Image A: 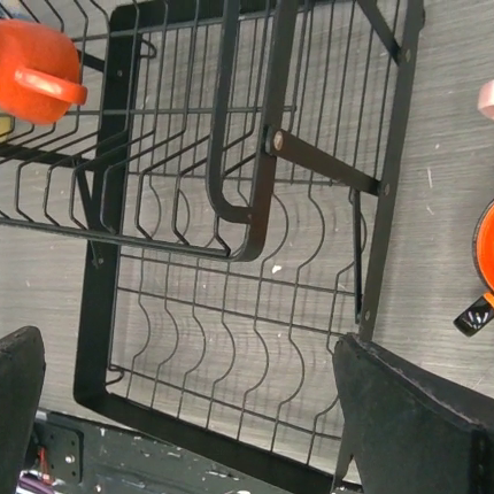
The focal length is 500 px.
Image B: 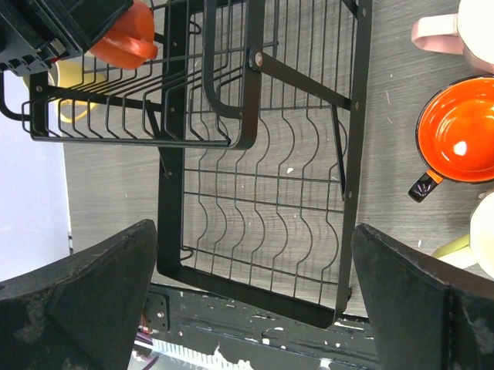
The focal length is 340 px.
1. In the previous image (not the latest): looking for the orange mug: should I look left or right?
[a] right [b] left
b
